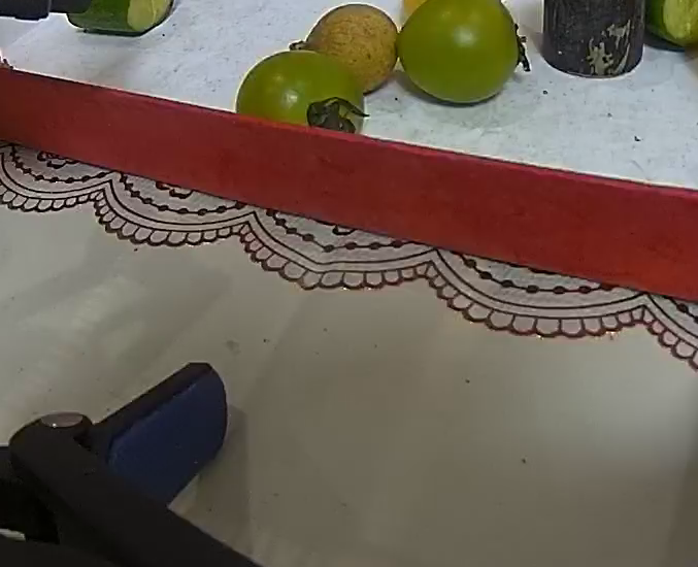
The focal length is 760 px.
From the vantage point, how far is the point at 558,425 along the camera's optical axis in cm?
15.2

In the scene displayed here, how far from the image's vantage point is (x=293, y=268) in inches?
7.55

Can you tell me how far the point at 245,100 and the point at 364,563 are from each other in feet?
0.402

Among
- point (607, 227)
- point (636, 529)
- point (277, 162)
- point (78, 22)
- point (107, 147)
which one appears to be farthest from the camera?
point (78, 22)

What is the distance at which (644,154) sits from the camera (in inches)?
8.13

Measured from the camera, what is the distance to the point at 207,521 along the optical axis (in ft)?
0.480

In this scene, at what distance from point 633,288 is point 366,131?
96 mm

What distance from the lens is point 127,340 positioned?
7.13 inches

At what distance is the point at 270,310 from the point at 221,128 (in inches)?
1.79

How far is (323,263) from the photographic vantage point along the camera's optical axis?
0.192m

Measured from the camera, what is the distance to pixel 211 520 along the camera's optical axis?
0.147 metres

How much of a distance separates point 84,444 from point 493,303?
10.6 cm

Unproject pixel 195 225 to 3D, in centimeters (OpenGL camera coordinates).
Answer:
(-4.2, 1.5, -20.8)

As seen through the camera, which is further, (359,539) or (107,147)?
(107,147)

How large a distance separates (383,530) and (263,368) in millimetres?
48

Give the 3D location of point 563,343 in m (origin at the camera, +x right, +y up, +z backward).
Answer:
(0.047, -0.014, -0.166)

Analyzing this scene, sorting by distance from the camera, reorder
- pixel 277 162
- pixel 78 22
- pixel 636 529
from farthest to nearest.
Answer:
pixel 78 22 > pixel 277 162 > pixel 636 529

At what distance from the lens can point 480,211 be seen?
16.8 centimetres

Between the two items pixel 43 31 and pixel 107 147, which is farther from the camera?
pixel 43 31

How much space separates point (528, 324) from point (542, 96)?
0.309 feet

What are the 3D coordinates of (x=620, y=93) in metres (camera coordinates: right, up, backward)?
(0.086, 0.060, -0.229)

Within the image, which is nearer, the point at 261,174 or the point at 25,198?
the point at 261,174

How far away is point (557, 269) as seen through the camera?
175 millimetres
